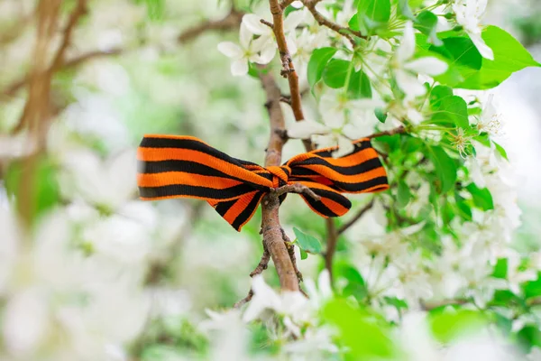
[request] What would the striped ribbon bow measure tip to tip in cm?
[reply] It's about 10.2 cm long.
